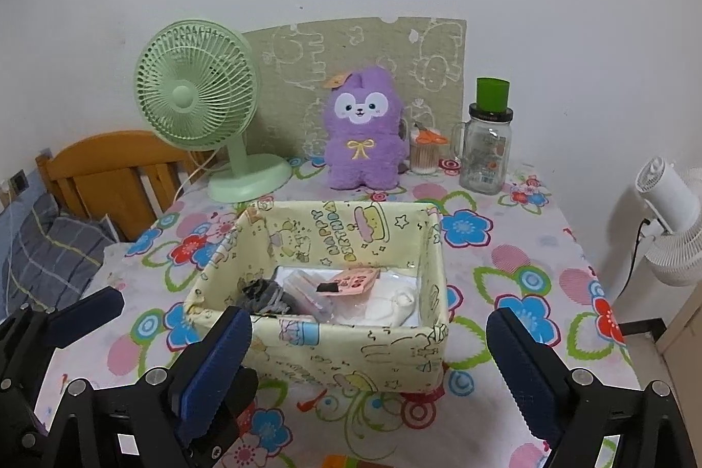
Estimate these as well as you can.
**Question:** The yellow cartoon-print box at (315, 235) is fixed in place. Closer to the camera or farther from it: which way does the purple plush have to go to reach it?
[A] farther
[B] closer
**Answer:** [B] closer

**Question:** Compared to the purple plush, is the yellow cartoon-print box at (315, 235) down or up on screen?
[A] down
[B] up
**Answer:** [A] down

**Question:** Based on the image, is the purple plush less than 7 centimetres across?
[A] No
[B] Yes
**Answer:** [A] No

